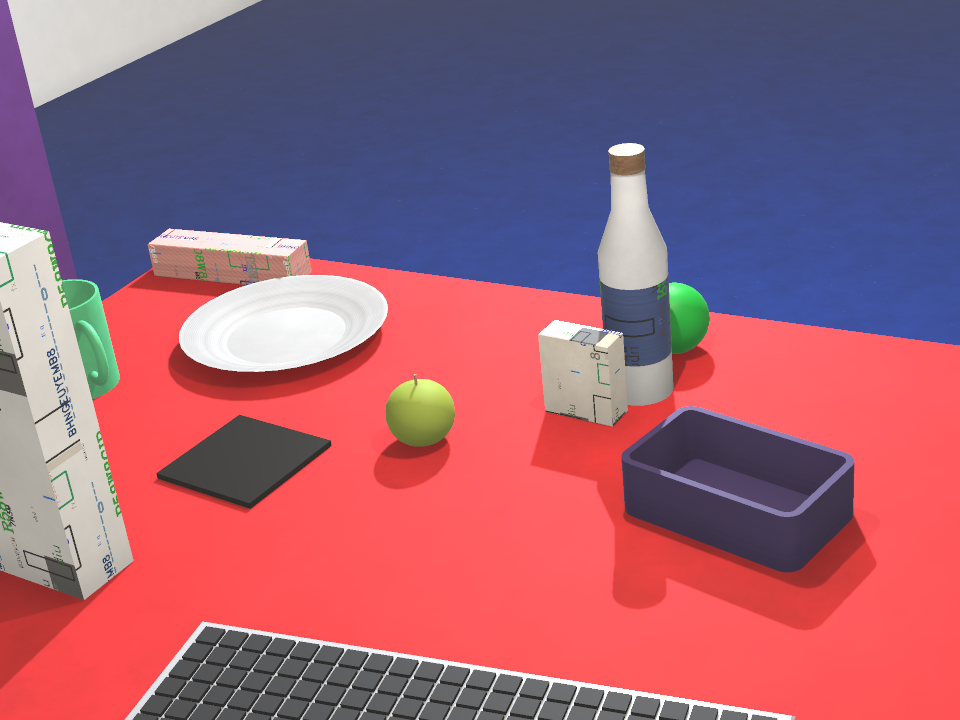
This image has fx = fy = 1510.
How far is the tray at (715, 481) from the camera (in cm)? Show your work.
Actual size ≈ 17.9 cm
Opposite edges: (622, 453), (848, 522)
Size in pixels = √((848 - 622)² + (522 - 453)²) = 236 px
Depth = focal length × actual size / size in pixels = 1510 × 17.9 / 236 = 114.5 cm
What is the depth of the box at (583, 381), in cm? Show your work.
Actual size ≈ 8.5 cm
Opposite edges: (580, 325), (586, 420)
Size in pixels = √((586 - 580)² + (420 - 325)²) = 95 px
Depth = focal length × actual size / size in pixels = 1510 × 8.5 / 95 = 135.1 cm
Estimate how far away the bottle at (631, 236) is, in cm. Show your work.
Actual size ≈ 23.6 cm
Opposite edges: (626, 143), (640, 405)
Size in pixels = √((640 - 626)² + (405 - 143)²) = 262 px
Depth = focal length × actual size / size in pixels = 1510 × 23.6 / 262 = 136.0 cm
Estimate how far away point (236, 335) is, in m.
1.54
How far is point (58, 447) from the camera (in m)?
1.12
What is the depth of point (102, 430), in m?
1.40
